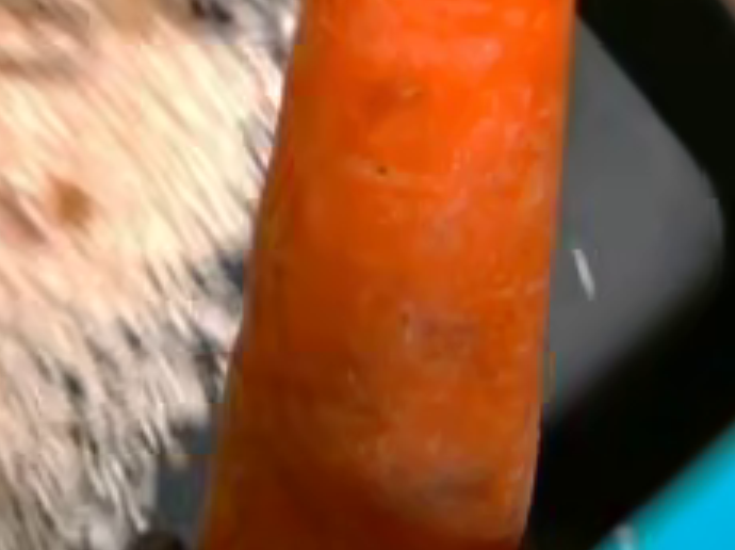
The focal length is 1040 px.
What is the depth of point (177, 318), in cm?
21.4
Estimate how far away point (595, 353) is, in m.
0.221
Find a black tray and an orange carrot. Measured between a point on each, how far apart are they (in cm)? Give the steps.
Black tray: pixel (669, 244), depth ~ 22.1 cm
Orange carrot: pixel (407, 180), depth ~ 8.4 cm
Difference across the image ~ 6.4 cm
Depth difference = 22.1 - 8.4 = 13.7 cm
Total distance = sqrt(difference across the image**2 + depth difference**2) = sqrt(6.4**2 + 13.7**2) = 15.1 cm
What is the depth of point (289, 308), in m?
0.085
